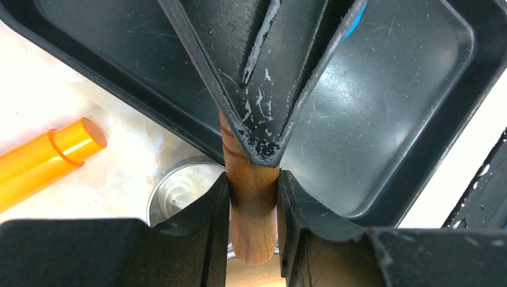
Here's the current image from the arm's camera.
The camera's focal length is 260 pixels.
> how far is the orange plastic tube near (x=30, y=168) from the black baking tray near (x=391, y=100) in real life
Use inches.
The 3D distance between the black baking tray near (x=391, y=100) and the orange plastic tube near (x=30, y=168) comes to 11 in.
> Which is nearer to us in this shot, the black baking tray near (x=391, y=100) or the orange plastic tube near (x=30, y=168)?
In this photo, of the black baking tray near (x=391, y=100) and the orange plastic tube near (x=30, y=168), the one closer to the camera is the orange plastic tube.
